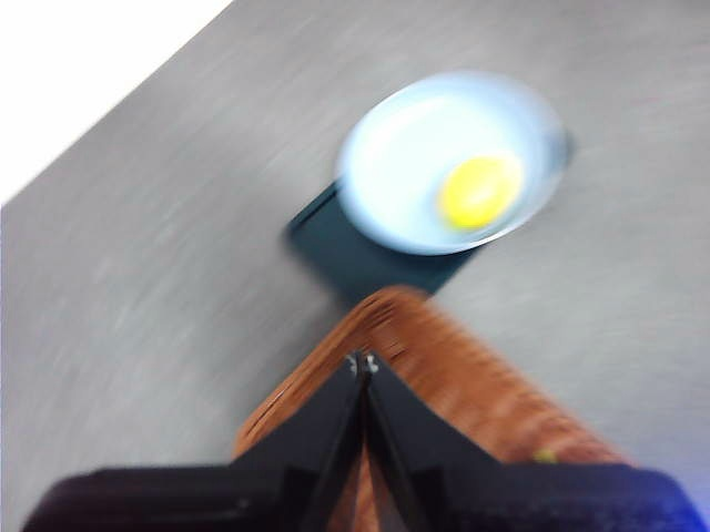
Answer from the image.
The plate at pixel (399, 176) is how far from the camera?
approximately 0.528 m
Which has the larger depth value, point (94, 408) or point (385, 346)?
point (94, 408)
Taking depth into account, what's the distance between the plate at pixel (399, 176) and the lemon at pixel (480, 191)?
approximately 0.107 m
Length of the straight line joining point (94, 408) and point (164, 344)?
approximately 0.091 m
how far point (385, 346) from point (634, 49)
approximately 0.408 m
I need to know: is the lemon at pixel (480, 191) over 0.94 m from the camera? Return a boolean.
false
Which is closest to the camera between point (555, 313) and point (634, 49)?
point (555, 313)
